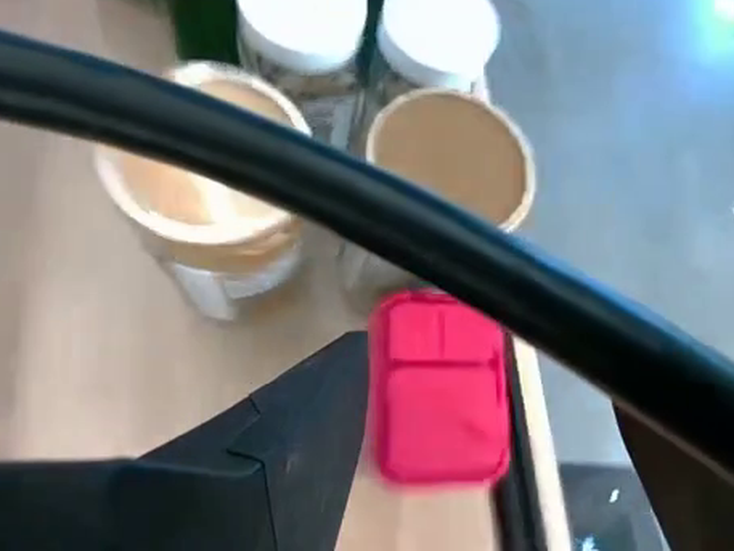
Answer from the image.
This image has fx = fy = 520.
**Question:** For alignment with the tan-lidded jars at pixel (448, 158), how much vertical motion in the tool frame does the gripper need? (in metres)
**Answer:** up: 0.028

**Question:** How far does the hand need to go straight ahead to be even with the red tin at pixel (440, 381)? (in metres) Number only.
**Answer:** 0.056

**Question:** Does the end effector have to travel left to line up with the red tin at pixel (440, 381)?
**Answer:** yep

